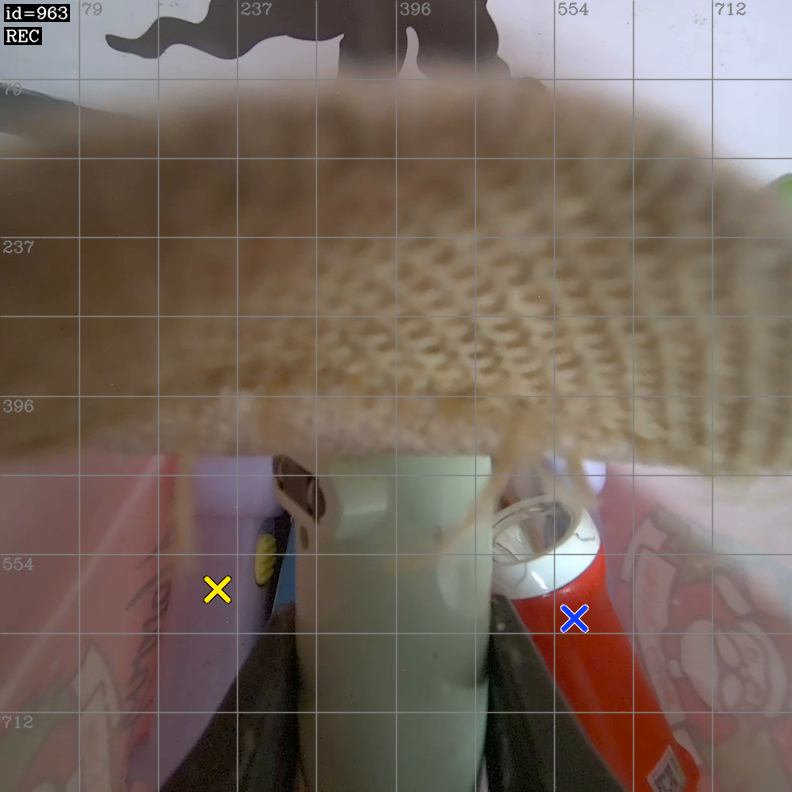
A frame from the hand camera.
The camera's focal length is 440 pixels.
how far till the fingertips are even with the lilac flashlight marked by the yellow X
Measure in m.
0.047
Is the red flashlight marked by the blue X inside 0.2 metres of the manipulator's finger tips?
Yes.
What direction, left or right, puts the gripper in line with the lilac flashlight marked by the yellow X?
left
